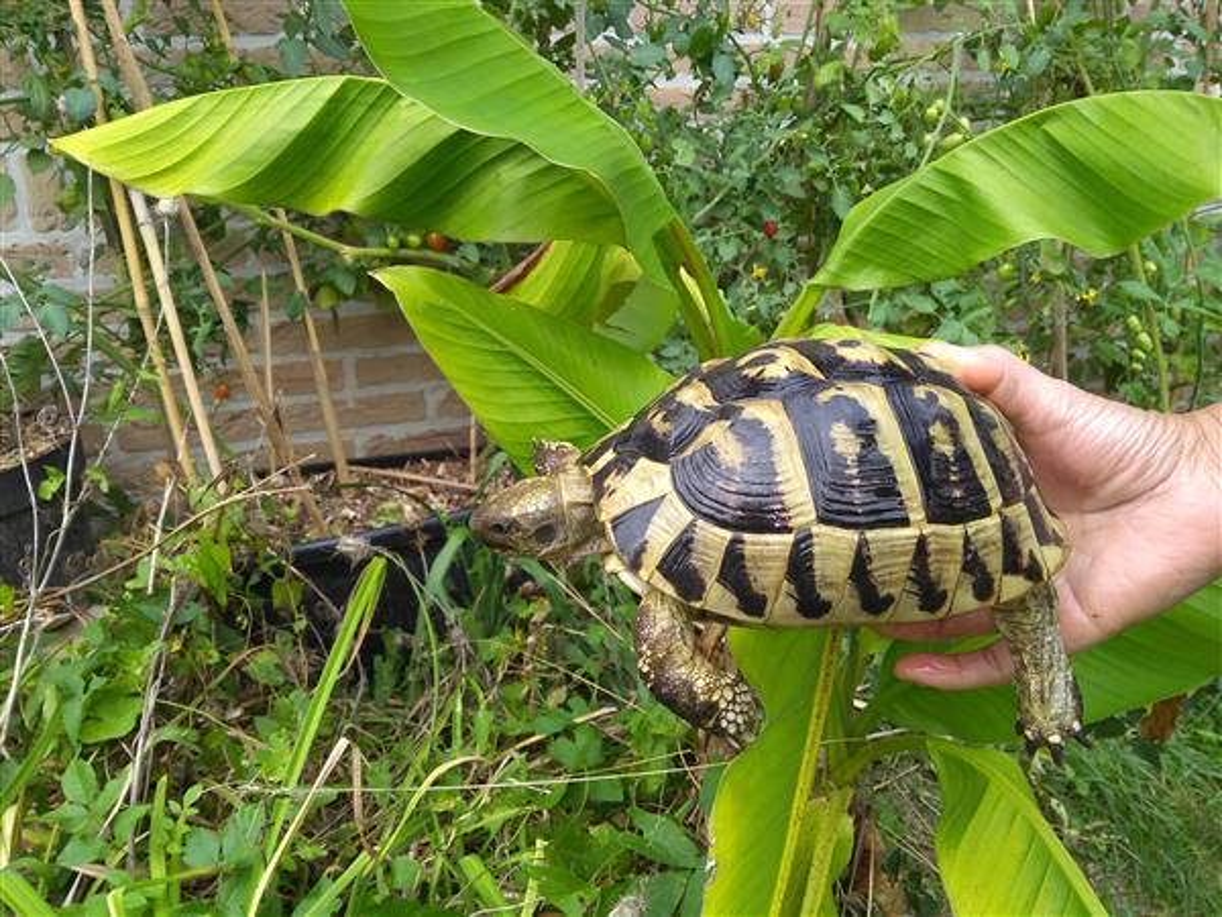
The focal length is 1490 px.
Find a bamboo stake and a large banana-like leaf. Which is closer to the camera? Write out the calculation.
Bamboo stake: pixel (176, 331), depth ≈ 133.1 cm
Large banana-like leaf: pixel (347, 159), depth ≈ 103.5 cm
Compare the depths: 103.5 < 133.1
Answer: large banana-like leaf
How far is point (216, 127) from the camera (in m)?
1.019
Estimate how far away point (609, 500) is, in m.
0.957
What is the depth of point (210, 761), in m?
1.244
